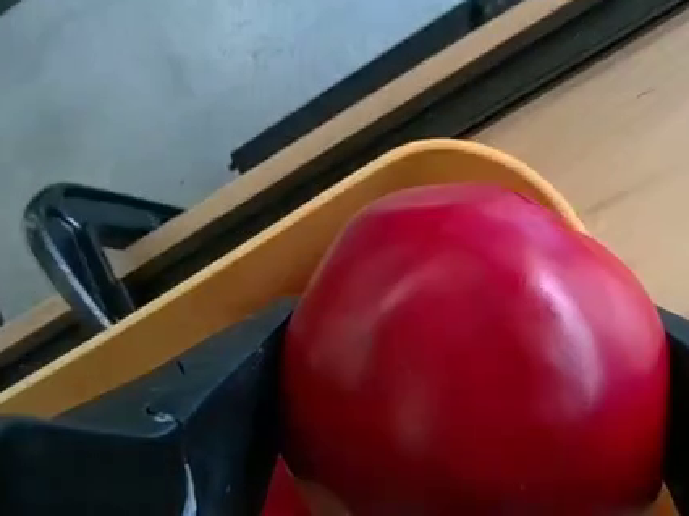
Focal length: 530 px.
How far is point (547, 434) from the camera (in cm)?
6.7
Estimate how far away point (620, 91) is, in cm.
20.8
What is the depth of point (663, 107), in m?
0.204
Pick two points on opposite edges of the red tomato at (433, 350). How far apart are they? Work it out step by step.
Actual size ≈ 5.7 cm
Opposite edges: (285, 350), (667, 350)
Apparent size = 667 - 285 = 382 px
